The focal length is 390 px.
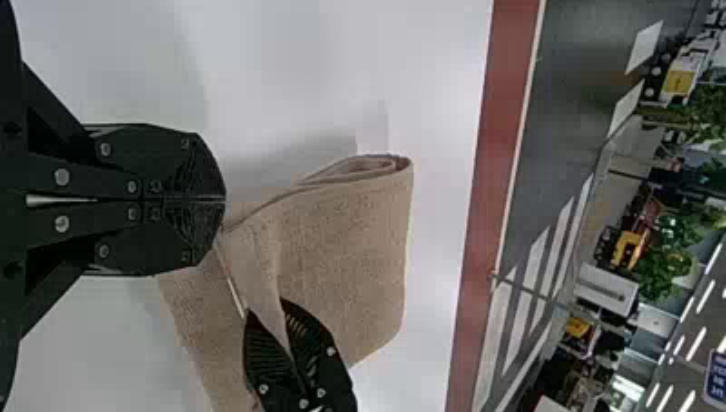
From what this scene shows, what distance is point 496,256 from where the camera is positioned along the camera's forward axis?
359.7cm

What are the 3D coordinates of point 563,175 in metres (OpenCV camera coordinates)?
(2.311, -0.357, 4.545)

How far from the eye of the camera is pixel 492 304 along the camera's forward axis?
3994 mm

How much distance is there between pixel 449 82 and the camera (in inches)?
16.96

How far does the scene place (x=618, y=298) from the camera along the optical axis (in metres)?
6.743

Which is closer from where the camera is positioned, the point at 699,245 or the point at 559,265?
the point at 559,265

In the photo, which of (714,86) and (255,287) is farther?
(714,86)

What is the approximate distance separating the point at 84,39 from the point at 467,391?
15.948 ft

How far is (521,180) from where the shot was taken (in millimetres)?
3471

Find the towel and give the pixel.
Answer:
[347,245]

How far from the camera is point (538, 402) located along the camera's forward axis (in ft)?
25.968

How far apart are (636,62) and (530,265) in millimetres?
3707

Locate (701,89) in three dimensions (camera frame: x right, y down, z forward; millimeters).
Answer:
(6260, -2153, 7277)

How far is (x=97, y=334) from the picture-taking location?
25.1cm

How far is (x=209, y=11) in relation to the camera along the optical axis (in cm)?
21.8

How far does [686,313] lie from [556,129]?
923.2 centimetres

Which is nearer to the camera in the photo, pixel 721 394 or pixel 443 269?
pixel 443 269

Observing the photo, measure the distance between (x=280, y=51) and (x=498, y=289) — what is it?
4.110 m
